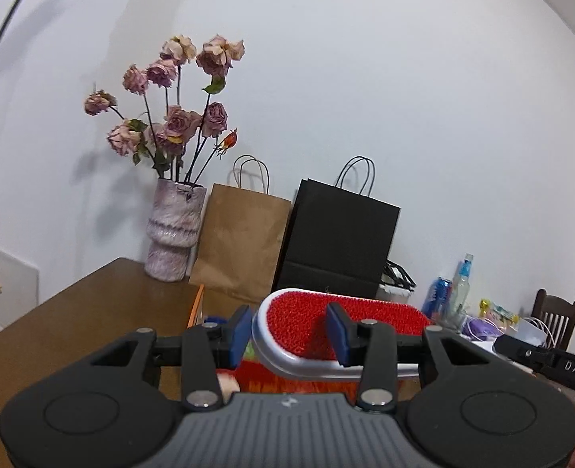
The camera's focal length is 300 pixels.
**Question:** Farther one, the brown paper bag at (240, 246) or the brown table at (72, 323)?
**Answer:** Farther: the brown paper bag

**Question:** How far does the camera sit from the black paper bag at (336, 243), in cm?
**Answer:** 70.7 cm, roughly.

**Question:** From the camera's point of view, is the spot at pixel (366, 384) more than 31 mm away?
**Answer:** yes

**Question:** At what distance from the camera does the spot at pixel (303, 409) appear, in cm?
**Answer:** It's about 5.6 cm away.

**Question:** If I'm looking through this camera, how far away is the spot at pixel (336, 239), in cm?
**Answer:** I'd say 70.6 cm.

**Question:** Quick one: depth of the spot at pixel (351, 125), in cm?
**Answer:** Somewhere near 77.7 cm.

